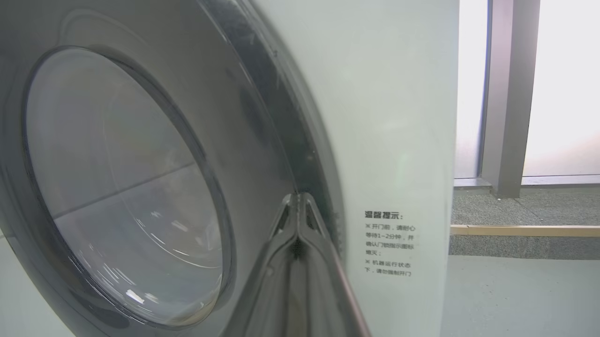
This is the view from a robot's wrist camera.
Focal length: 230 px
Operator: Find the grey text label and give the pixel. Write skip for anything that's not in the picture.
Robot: [389, 243]
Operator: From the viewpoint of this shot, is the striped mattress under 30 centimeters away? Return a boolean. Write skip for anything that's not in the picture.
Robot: skip
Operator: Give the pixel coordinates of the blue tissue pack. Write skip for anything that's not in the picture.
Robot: skip
